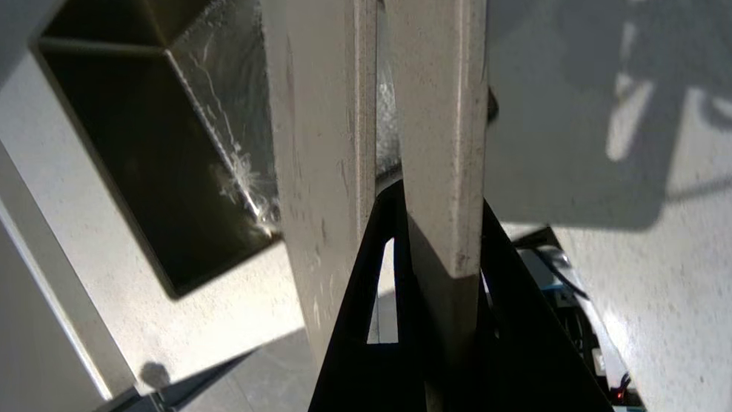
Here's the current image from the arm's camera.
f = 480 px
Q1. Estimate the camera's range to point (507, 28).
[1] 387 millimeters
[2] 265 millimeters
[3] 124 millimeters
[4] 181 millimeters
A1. [1] 387 millimeters

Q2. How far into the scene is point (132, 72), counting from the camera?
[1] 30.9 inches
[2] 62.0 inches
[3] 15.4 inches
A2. [1] 30.9 inches

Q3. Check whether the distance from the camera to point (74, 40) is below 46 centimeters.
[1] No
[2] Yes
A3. [1] No

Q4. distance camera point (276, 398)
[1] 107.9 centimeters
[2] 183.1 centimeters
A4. [2] 183.1 centimeters

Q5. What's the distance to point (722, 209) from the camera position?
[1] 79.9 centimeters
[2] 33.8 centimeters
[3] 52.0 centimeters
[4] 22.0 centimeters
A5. [2] 33.8 centimeters

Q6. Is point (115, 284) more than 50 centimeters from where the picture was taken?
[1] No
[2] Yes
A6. [2] Yes

